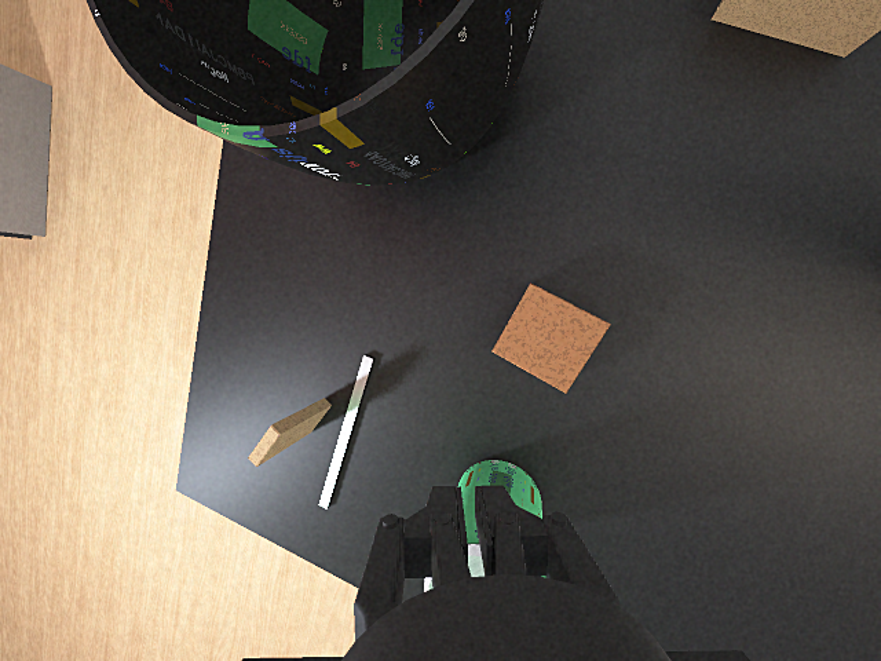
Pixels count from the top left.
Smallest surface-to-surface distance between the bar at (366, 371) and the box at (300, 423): 2 centimeters
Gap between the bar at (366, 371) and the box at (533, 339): 12 centimeters
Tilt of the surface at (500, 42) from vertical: 3 degrees
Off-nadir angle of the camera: 16 degrees
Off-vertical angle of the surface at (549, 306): 90 degrees
